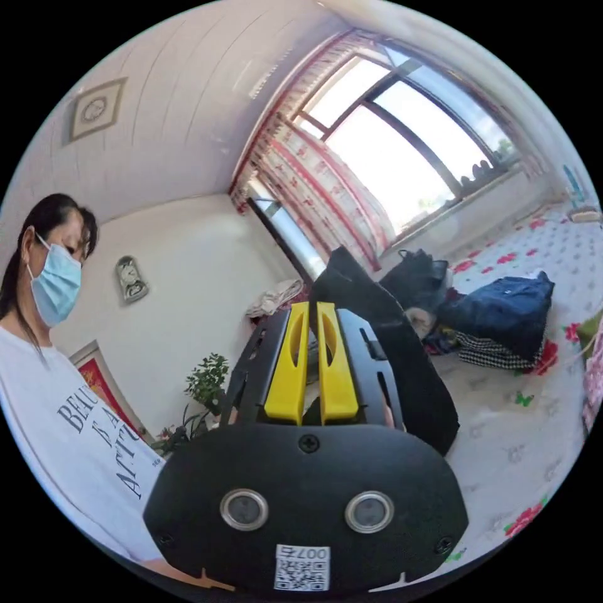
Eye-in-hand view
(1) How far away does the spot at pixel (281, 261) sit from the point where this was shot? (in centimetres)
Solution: 282.6 cm
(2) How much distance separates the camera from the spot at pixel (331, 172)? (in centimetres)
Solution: 171.0 cm
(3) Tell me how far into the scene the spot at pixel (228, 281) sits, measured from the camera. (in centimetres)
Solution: 228.4 cm
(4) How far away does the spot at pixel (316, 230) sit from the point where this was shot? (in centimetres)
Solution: 230.2 cm
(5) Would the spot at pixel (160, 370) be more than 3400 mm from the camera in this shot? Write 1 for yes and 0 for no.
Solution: 0
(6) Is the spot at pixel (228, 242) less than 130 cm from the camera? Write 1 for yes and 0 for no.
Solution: 0
